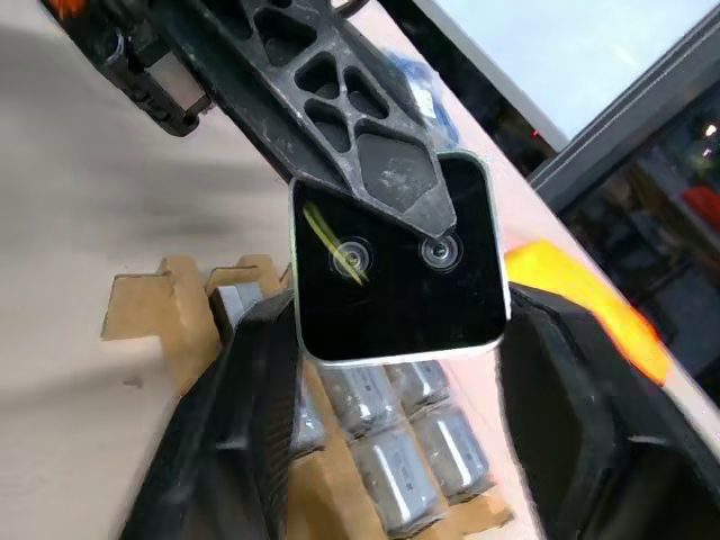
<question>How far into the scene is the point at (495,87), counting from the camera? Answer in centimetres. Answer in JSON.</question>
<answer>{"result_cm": 85.9}</answer>
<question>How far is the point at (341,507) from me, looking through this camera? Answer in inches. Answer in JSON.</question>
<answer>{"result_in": 7.6}</answer>
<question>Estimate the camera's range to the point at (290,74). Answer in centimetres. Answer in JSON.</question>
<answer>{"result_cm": 7.8}</answer>
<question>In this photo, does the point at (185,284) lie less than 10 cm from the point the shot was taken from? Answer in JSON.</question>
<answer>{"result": false}</answer>
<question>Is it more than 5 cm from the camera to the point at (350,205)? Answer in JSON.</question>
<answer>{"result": true}</answer>
